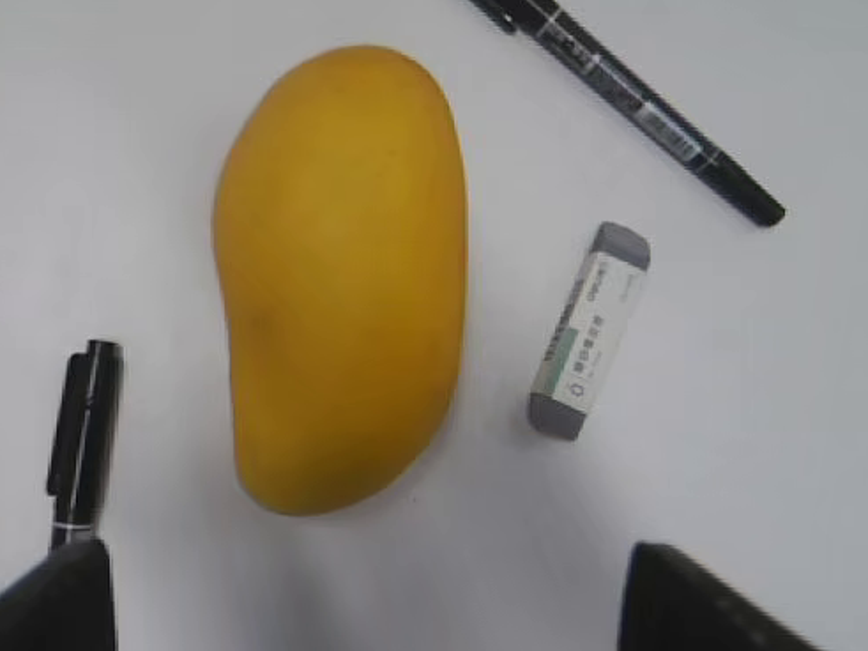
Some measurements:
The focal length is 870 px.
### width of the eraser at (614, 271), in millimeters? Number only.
17

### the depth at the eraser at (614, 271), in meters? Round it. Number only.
0.24

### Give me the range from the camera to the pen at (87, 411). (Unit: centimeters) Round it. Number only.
23

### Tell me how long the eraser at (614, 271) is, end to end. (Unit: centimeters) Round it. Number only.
6

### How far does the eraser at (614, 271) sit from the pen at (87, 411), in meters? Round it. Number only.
0.15

